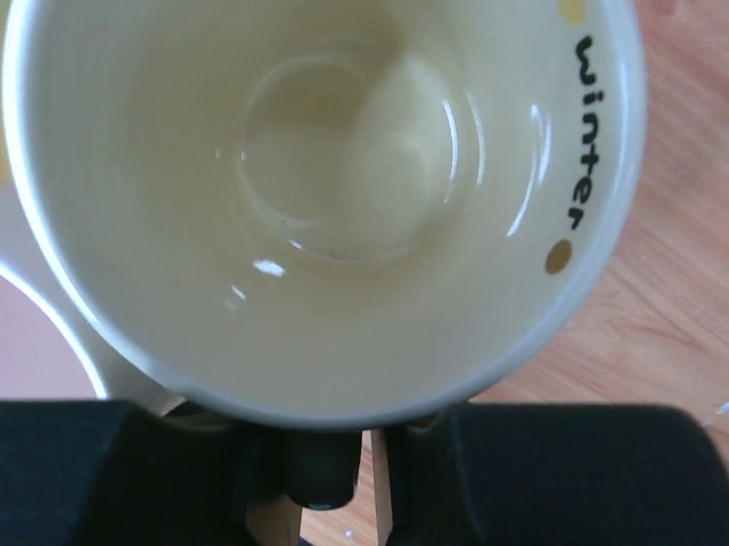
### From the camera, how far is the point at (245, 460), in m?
roughly 0.067 metres

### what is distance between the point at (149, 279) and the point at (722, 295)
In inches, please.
roughly 7.1 inches

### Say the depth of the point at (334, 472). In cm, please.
roughly 8.0 centimetres

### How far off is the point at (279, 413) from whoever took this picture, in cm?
roughly 7.0 centimetres

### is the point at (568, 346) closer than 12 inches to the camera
yes

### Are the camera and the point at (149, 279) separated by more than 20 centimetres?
no

